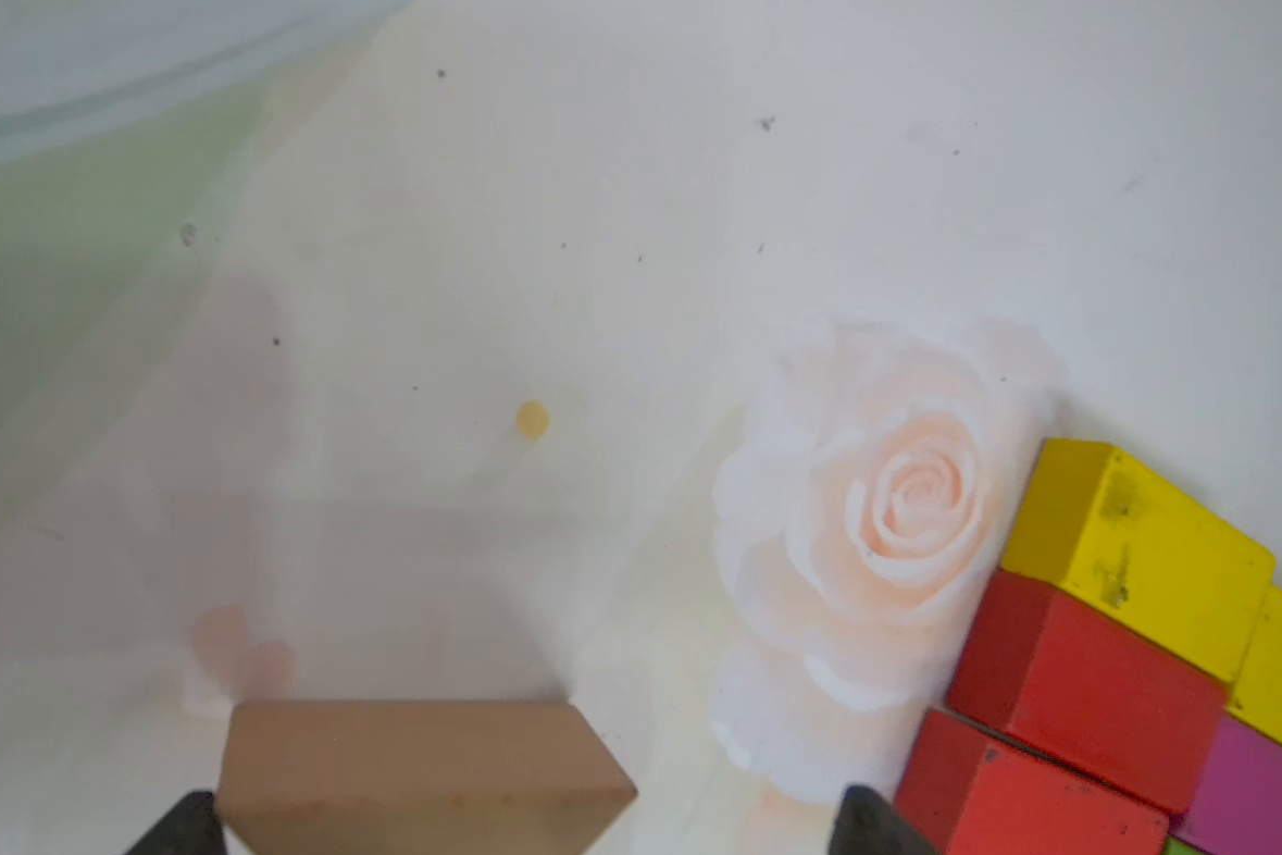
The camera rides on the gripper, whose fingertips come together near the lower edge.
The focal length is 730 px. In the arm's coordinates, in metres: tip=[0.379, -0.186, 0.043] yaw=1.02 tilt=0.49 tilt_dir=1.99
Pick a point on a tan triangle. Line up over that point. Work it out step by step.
Tan triangle: at (421, 840)
Spot straight below the gripper: (525, 808)
Gap right in the image ≈ -0.015 m
Gap up in the image ≈ -0.001 m
Image right, in the arm's axes = (cos(yaw), sin(yaw)) = (cos(1.02), sin(1.02)) = (0.523, 0.852)
Image up, in the arm's axes = (-sin(yaw), cos(yaw)) = (-0.852, 0.523)
Move = gap right × image right + gap up × image up = -0.015 × (0.523, 0.852) + (-0.001) × (-0.852, 0.523) = (-0.007, -0.013) m
Target = tip + move = (0.379, -0.186) + (-0.007, -0.013) = (0.372, -0.199) m
Distance to move = √((-0.007)² + (-0.013)²) = 0.015 m
Lined up before the move (within 0.02 m)? 0.015 < 0.02, so yes
